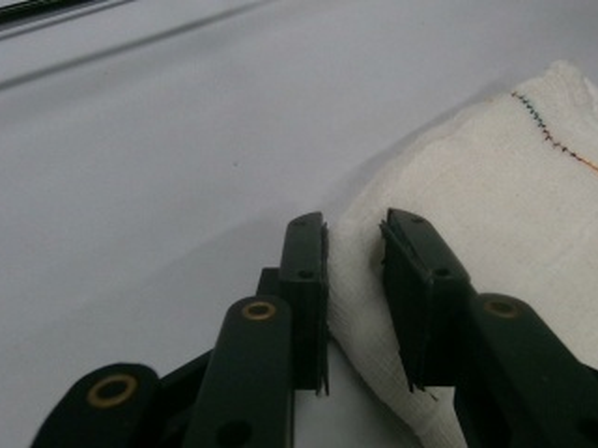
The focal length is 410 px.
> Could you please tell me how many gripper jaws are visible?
Two jaws.
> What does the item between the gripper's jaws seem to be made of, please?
It seems to be made of soft woven or knitted fabric.
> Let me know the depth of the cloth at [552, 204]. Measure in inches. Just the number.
4
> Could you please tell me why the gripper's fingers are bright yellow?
The gripper's fingers are actually black or very dark, not bright yellow.
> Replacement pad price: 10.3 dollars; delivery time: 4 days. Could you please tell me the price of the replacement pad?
10.3 dollars
